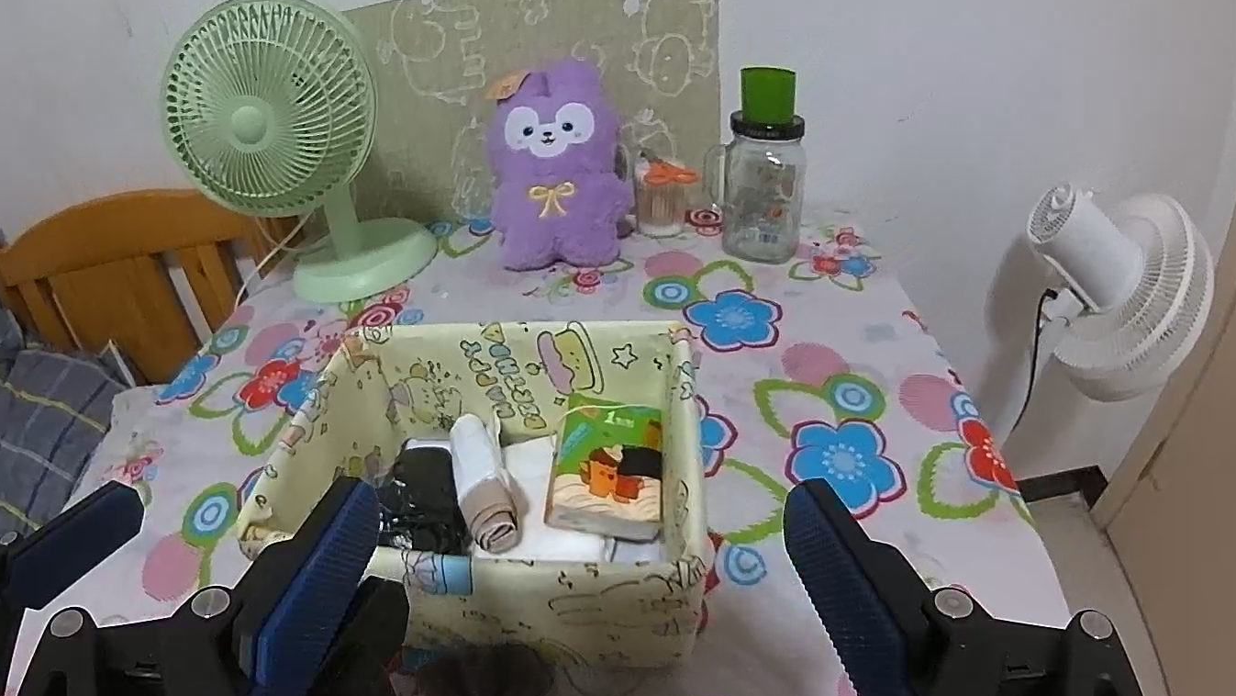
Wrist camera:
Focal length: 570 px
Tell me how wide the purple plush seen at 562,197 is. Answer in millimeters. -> It's about 123 mm across.
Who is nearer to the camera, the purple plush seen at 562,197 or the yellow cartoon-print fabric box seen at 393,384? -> The yellow cartoon-print fabric box is closer to the camera.
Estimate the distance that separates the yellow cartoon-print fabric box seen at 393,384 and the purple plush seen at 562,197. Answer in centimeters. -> Close to 27.0 cm.
